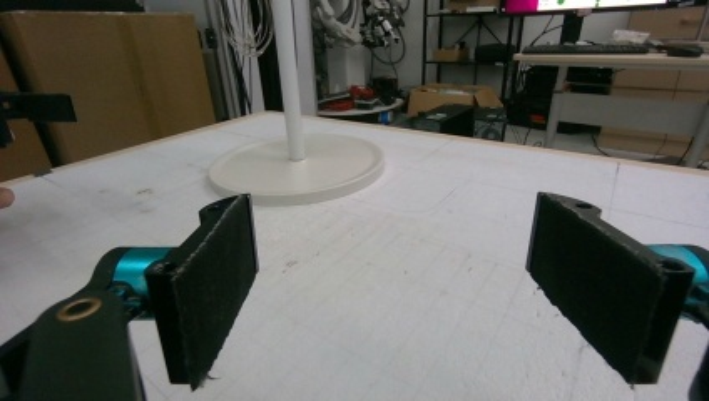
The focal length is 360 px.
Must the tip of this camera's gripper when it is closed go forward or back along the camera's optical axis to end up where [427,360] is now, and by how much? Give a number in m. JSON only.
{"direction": "forward", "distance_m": 0.076}

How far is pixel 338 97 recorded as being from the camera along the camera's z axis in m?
2.819

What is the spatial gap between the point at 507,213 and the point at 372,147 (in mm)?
200

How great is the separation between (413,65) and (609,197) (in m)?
3.244

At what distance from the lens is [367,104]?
2803 mm

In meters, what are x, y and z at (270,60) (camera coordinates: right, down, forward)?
(-0.301, -0.501, 1.304)

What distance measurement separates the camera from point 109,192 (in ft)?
1.342

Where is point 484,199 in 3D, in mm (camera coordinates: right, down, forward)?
(125, 0, 348)

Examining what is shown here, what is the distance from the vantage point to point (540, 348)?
0.625ft

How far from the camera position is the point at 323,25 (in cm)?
275.4

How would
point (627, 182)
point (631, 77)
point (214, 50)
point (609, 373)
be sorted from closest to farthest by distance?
1. point (609, 373)
2. point (627, 182)
3. point (214, 50)
4. point (631, 77)

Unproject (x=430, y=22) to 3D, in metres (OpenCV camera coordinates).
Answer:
(0.667, -1.546, 3.148)

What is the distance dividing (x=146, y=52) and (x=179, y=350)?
6.319ft

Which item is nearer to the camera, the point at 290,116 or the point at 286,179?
the point at 286,179

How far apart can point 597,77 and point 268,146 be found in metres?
2.424

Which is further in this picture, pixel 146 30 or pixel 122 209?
pixel 146 30

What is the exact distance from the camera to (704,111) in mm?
1486

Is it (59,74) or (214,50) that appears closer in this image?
(59,74)

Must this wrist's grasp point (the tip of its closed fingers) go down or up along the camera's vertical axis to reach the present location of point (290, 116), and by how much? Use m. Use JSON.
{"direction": "up", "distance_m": 0.103}

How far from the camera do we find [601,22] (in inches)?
87.08

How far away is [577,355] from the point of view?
0.610 feet

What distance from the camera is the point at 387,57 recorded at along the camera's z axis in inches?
133.04

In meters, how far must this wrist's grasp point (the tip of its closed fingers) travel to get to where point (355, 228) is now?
0.202

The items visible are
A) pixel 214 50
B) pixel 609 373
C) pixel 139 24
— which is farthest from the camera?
pixel 214 50

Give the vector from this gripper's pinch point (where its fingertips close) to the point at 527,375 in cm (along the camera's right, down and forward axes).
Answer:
(7.6, 7.9, 6.5)

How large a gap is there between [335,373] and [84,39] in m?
1.793

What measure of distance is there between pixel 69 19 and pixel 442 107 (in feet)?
5.592
